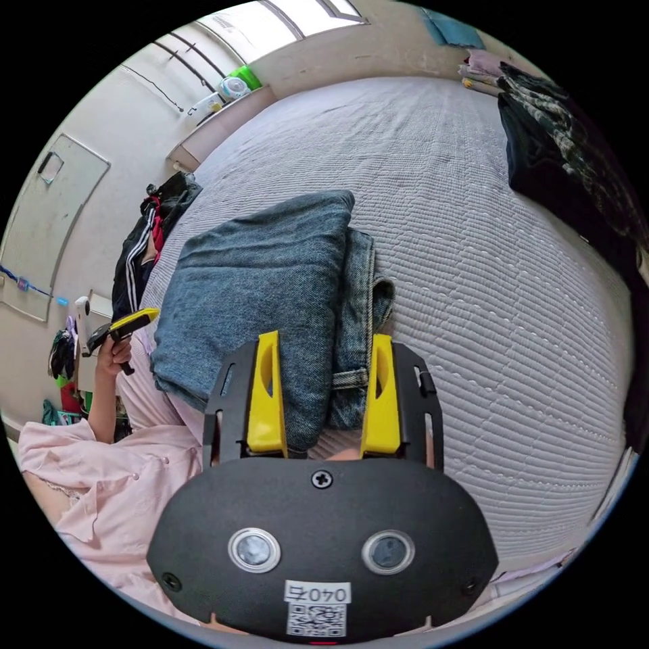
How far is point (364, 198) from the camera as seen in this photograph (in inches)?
9.06

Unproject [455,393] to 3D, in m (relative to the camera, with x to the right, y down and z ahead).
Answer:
(0.115, 0.054, 0.139)

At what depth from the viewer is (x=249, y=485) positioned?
0.041m

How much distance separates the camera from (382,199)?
0.721ft

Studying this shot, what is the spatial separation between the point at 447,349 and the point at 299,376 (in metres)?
0.133

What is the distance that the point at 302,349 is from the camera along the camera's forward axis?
14.8cm

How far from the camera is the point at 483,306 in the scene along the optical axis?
0.146 m

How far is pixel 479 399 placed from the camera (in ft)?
0.424

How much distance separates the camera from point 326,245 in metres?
0.161

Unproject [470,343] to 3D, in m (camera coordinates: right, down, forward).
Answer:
(0.133, 0.010, 0.144)

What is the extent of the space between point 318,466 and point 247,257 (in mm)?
232

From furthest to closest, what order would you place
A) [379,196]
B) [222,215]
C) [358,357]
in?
[222,215]
[379,196]
[358,357]

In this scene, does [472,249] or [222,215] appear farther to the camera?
[222,215]

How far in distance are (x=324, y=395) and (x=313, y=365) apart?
0.025 meters

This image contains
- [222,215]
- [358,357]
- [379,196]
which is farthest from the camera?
[222,215]

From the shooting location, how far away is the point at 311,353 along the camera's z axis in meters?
0.146

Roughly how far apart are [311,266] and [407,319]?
0.103 m

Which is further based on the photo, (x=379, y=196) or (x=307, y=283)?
(x=379, y=196)

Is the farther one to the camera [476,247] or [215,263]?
[215,263]

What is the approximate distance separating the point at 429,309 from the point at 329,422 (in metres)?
0.139

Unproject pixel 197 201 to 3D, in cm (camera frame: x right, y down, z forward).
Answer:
(-48.9, -50.1, 51.8)

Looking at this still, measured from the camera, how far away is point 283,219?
21.0 cm

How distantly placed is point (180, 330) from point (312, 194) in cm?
27.3
